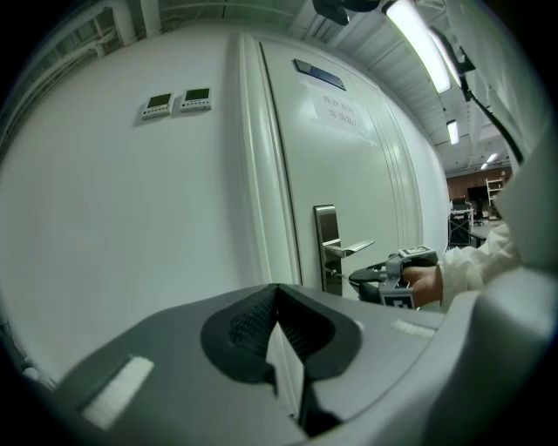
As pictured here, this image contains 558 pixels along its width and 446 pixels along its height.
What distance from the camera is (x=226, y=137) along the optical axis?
0.270 m

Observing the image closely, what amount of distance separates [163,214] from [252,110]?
13.15 inches

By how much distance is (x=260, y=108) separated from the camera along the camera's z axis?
287 mm

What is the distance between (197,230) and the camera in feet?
0.830

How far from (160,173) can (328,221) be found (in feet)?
1.402

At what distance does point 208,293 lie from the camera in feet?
0.837

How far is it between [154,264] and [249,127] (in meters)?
0.380

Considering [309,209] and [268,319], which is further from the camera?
[309,209]

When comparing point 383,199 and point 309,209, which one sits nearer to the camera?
point 309,209

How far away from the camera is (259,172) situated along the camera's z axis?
28.2cm

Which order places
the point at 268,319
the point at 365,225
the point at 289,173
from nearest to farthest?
the point at 268,319
the point at 289,173
the point at 365,225

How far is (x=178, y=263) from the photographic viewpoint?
23.8 cm

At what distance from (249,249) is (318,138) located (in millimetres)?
379

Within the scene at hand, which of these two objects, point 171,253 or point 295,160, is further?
point 295,160

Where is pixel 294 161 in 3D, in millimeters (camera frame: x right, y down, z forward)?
(52, -167, 324)

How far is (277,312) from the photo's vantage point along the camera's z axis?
9.9 centimetres

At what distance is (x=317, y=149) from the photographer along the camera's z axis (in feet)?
1.143

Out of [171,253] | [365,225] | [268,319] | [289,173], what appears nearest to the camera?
[268,319]

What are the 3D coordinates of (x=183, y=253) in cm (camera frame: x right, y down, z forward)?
(-19.2, 6.2, 24.2)

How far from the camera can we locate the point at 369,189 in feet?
1.373

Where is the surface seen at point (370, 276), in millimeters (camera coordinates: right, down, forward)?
(197, 106, 223)

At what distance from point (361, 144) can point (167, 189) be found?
0.654m

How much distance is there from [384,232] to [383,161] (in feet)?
1.072

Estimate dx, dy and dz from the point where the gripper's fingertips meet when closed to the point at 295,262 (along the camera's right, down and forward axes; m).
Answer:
(0.044, 0.042, 0.211)

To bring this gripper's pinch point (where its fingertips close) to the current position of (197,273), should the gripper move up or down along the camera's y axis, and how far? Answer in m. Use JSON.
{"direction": "down", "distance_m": 0.053}

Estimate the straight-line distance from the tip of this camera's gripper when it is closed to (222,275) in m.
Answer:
0.206

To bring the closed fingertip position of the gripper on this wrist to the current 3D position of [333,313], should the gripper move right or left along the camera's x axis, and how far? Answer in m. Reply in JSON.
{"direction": "right", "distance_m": 0.025}
